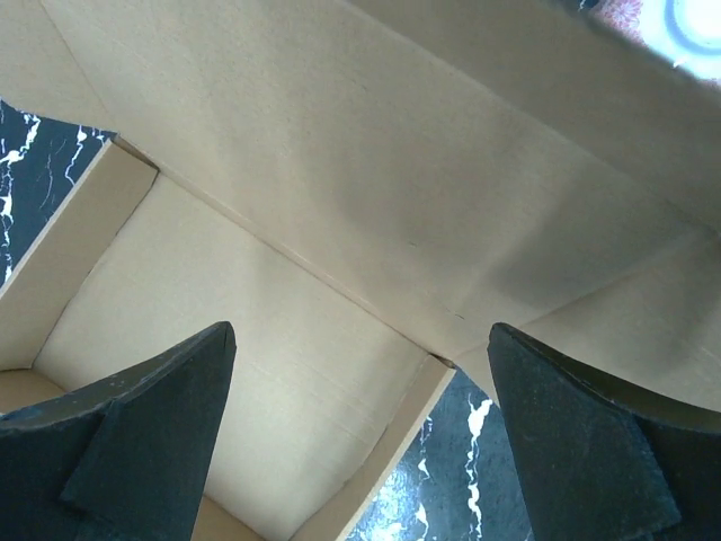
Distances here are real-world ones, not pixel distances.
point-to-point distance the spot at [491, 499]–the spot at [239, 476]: 184 mm
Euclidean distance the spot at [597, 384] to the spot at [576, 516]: 27 mm
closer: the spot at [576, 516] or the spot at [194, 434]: the spot at [576, 516]
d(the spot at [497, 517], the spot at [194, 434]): 277 mm
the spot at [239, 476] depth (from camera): 321 mm
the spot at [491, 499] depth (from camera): 314 mm
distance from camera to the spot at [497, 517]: 313 mm
